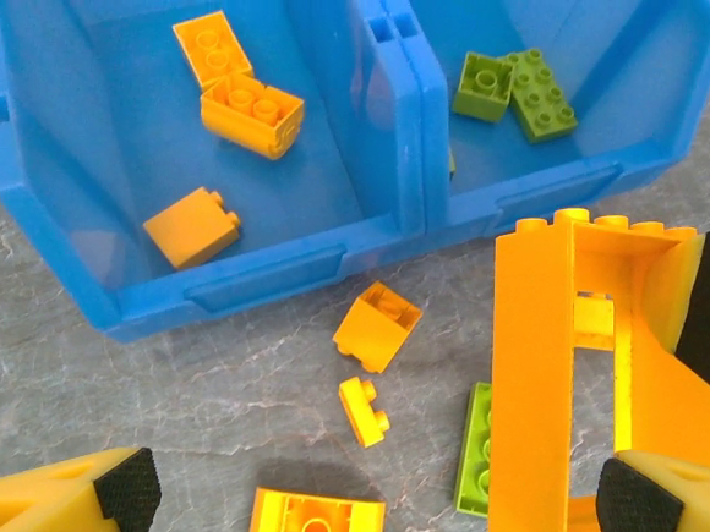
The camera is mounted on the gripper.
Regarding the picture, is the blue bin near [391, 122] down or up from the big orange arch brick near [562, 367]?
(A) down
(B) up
(B) up
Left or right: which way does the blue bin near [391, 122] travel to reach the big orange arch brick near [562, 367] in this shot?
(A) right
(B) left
(A) right
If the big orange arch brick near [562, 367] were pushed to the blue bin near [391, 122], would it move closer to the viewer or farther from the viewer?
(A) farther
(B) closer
(A) farther
